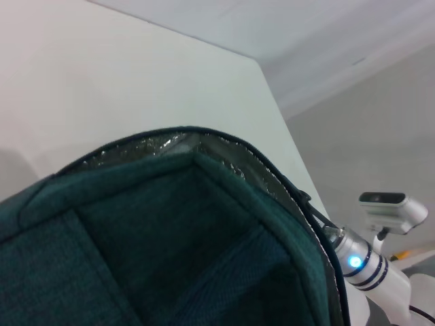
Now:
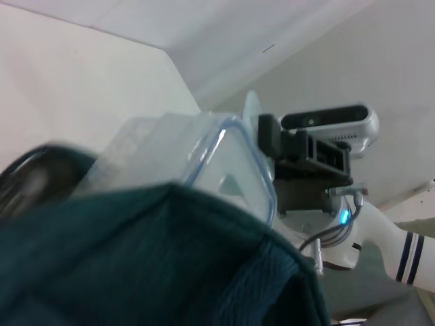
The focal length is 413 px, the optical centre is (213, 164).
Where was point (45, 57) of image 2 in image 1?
[153, 61]
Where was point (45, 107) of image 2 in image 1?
[151, 105]
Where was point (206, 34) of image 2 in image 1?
[297, 46]
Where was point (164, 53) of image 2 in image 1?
[256, 63]
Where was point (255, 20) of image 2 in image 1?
[348, 33]
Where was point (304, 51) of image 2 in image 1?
[395, 66]
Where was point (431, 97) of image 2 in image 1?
out of view
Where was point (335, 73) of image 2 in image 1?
[427, 91]
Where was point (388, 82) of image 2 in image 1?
out of view
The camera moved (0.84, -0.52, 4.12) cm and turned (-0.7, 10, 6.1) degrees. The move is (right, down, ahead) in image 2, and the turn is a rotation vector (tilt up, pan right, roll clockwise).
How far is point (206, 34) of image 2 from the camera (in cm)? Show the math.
Match in image 1: (297, 46)
Lens distortion: small
With the camera's turn undone = (297, 46) rotated by (0.7, -10, -6.1) degrees = (211, 38)
Shift in x = 211 − 206 = 5 px, too small to triangulate
Depth by eye ≈ 87.8 cm
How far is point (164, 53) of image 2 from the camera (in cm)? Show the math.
Match in image 1: (256, 63)
Lens distortion: small
With the camera's turn undone = (256, 63) rotated by (0.7, -10, -6.1) degrees = (173, 58)
Shift in x = 173 − 164 = 9 px, too small to triangulate
Depth by eye ≈ 83.4 cm
